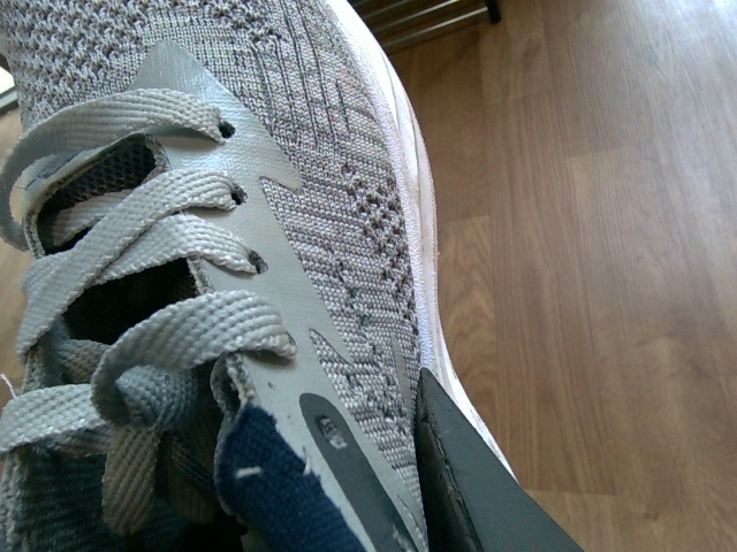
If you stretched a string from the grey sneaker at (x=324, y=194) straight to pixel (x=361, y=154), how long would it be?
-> 0.016 m
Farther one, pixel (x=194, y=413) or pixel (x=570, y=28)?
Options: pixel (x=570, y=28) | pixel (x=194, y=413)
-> pixel (x=570, y=28)
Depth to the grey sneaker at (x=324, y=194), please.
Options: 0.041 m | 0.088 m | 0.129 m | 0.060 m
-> 0.088 m
